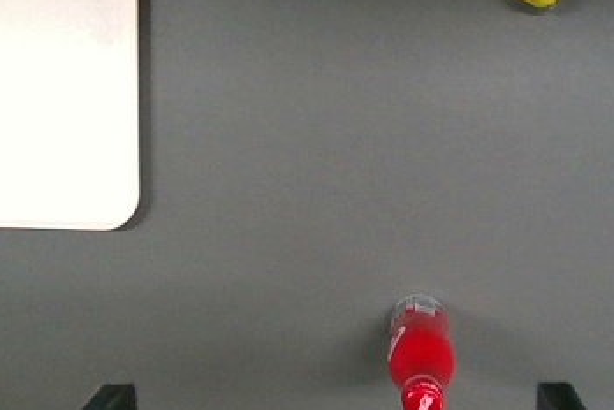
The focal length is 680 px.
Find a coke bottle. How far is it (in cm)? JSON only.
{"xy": [419, 361], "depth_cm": 49.6}
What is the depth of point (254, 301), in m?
0.644
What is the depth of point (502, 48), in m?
0.618
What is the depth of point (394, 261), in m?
0.636
